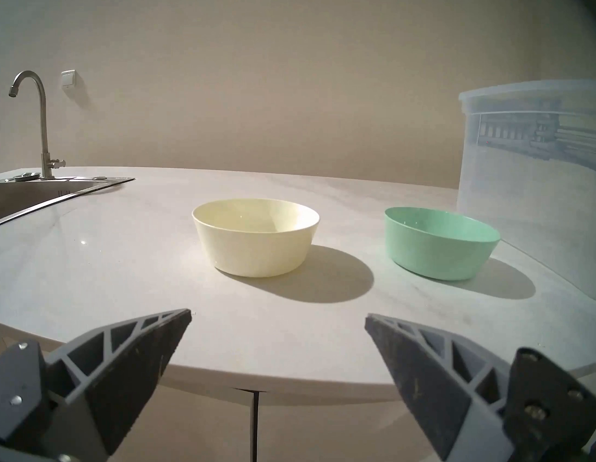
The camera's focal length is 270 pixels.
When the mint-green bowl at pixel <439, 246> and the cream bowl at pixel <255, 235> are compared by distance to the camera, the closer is the cream bowl.
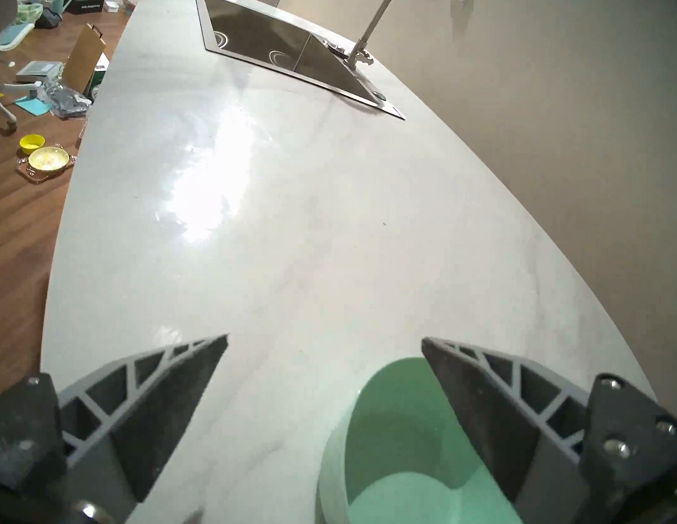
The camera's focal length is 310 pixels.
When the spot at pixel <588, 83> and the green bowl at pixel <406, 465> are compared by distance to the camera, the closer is the green bowl at pixel <406, 465>.
